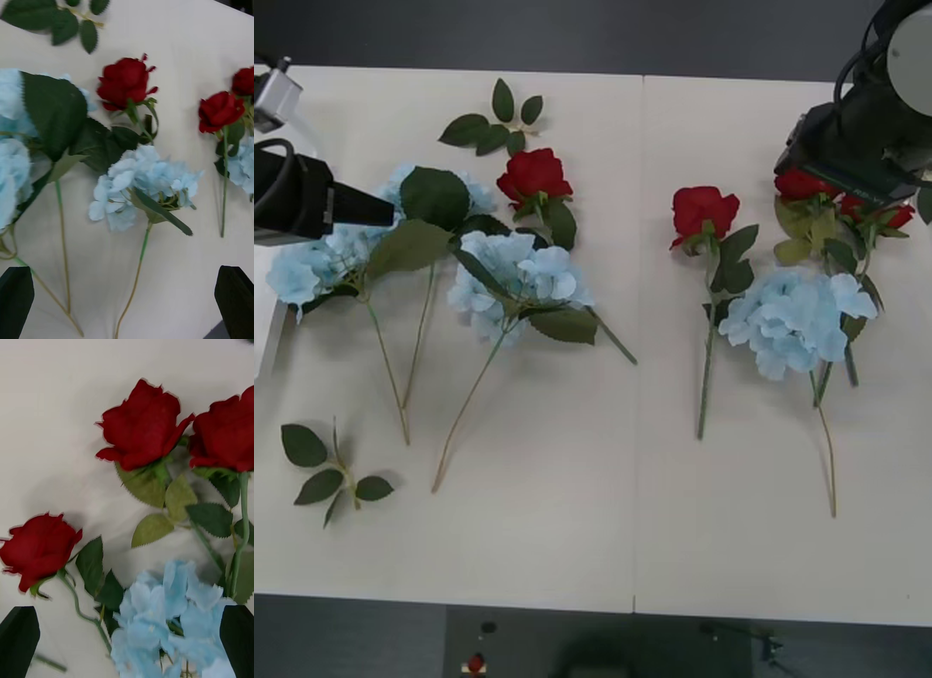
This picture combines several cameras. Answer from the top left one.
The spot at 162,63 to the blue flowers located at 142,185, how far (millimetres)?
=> 254 millimetres
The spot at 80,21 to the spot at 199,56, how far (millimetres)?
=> 269 millimetres
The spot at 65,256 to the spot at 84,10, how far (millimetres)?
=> 361 millimetres
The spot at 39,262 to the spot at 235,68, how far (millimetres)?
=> 598 millimetres
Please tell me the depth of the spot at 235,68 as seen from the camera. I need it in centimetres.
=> 52.0 centimetres
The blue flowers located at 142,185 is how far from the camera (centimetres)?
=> 27.2 centimetres
